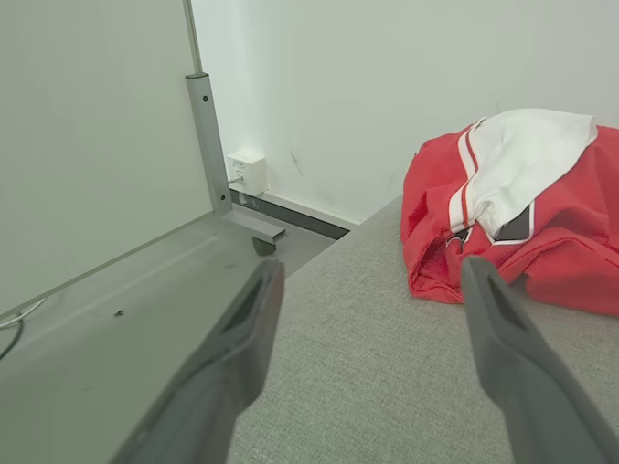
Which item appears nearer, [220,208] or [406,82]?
[406,82]

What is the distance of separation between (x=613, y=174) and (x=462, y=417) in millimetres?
226

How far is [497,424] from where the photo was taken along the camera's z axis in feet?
0.768

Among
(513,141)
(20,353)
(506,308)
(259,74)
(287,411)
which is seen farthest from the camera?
(259,74)

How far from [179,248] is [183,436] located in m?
1.121

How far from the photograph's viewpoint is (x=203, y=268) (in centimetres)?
106.1

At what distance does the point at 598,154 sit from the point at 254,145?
887 mm

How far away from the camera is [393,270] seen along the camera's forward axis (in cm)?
36.7

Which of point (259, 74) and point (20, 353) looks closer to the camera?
point (20, 353)

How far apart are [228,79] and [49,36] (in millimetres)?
418

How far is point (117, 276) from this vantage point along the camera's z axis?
1060 millimetres

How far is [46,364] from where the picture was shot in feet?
2.723

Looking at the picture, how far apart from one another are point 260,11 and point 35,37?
0.422m

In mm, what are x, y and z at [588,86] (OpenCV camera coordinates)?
(404, -214, 604)

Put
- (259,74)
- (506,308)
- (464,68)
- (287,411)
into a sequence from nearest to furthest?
1. (506,308)
2. (287,411)
3. (464,68)
4. (259,74)

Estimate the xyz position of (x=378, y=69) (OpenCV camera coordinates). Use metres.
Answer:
(0.127, -0.298, 0.823)

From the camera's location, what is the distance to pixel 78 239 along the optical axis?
83.6cm

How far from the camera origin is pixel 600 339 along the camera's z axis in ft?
0.866

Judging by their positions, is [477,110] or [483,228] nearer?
[483,228]

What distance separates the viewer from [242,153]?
3.742 ft

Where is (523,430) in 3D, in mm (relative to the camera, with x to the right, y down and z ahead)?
(35, 33, 66)

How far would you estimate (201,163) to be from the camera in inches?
39.23

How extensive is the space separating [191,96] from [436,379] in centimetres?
82.1
